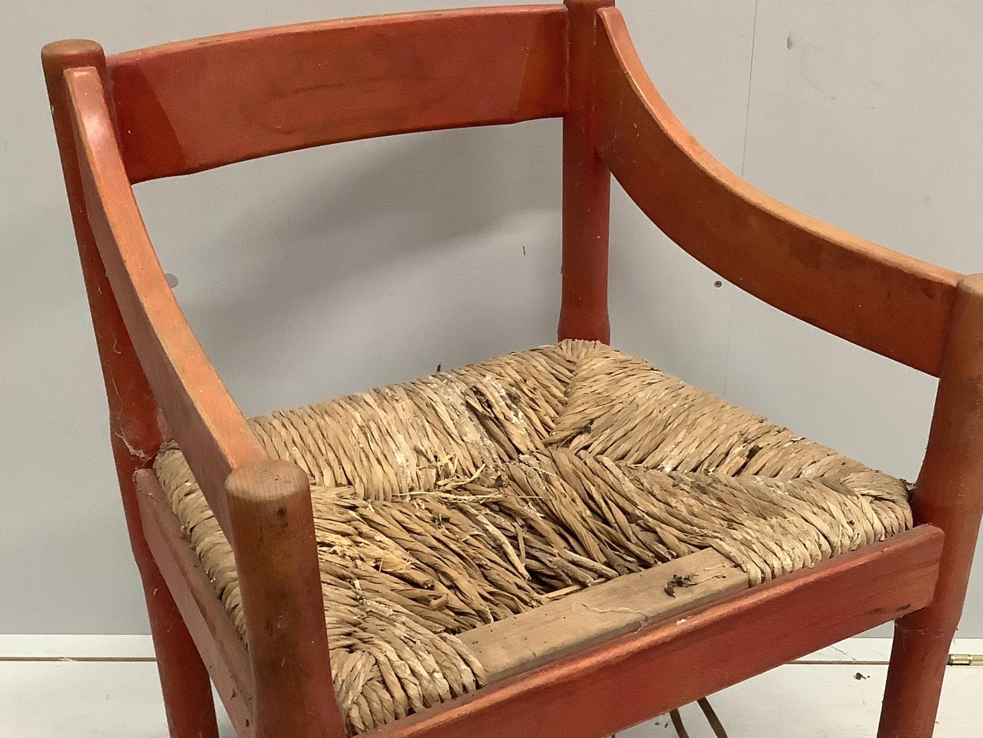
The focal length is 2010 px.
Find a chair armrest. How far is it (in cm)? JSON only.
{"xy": [156, 305], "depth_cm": 150.3}
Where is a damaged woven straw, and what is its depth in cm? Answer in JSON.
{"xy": [526, 511], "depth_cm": 168.7}
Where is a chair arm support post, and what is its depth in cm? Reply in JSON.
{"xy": [940, 620], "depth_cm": 172.7}
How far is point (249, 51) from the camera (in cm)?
172.9
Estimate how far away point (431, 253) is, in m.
2.085
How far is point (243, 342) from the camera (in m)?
2.093
